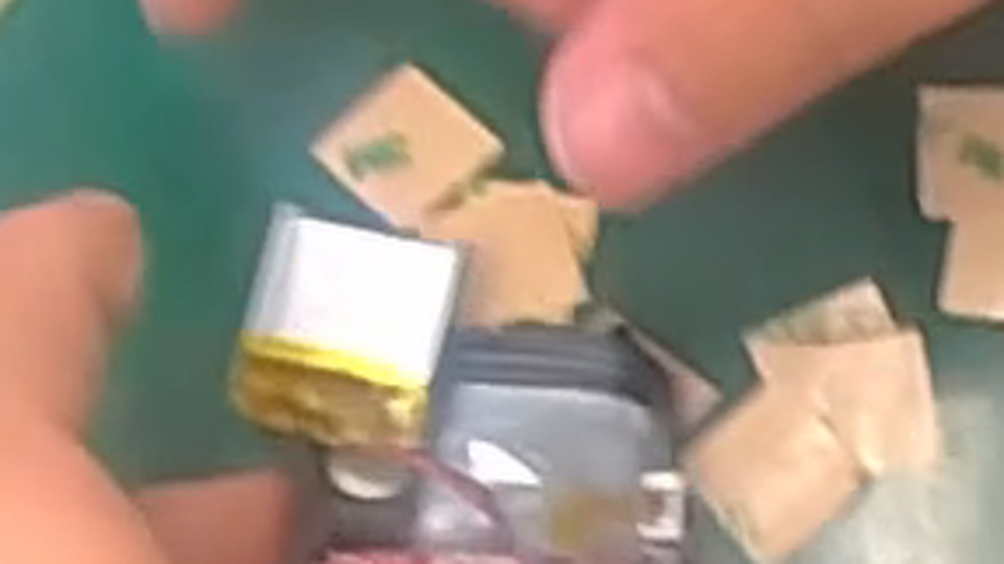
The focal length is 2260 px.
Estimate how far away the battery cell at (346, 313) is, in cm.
22.2
